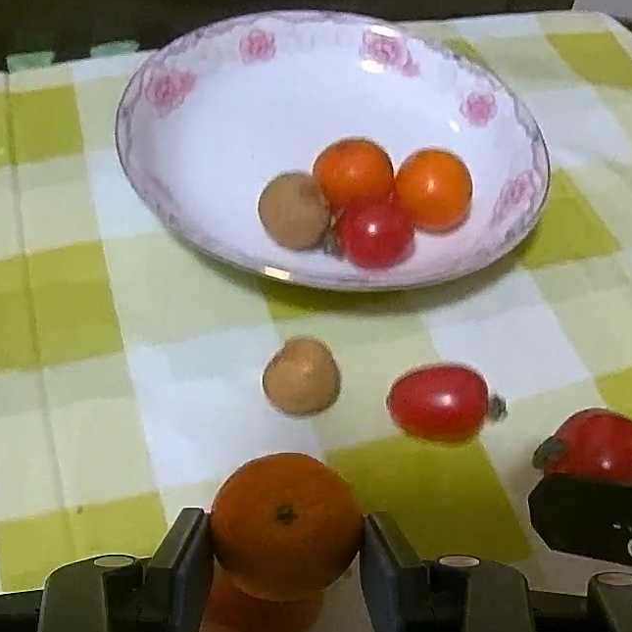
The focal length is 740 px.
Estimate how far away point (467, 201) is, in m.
0.285
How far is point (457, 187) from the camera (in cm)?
27.9
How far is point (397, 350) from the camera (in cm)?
27.0
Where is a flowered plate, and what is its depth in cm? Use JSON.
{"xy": [241, 103], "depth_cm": 33.0}
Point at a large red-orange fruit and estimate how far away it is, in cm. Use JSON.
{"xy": [284, 518], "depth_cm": 14.0}
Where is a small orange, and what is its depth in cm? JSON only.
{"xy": [431, 182], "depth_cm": 27.7}
